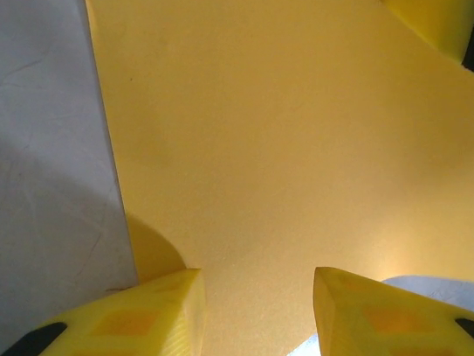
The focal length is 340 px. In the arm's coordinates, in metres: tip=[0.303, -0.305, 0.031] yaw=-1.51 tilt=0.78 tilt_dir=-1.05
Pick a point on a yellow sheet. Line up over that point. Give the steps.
Yellow sheet: at (293, 136)
Going straight down, the gripper lands at: (232, 271)
Gap right in the image ≈ 0.022 m
Gap up in the image ≈ 0.039 m
Image right, in the arm's axes = (cos(yaw), sin(yaw)) = (cos(-1.51), sin(-1.51)) = (0.061, -0.998)
Image up, in the arm's axes = (-sin(yaw), cos(yaw)) = (0.998, 0.061)
Move = gap right · image right + gap up · image up = 0.022 · (0.061, -0.998) + 0.039 · (0.998, 0.061) = (0.040, -0.020) m
Target = tip + move = (0.303, -0.305) + (0.040, -0.020) = (0.343, -0.325) m
Distance to move = √(0.040² + (-0.020)²) = 0.045 m
Lined up before the move (within 0.02 m)? 0.045 ≥ 0.02, so no
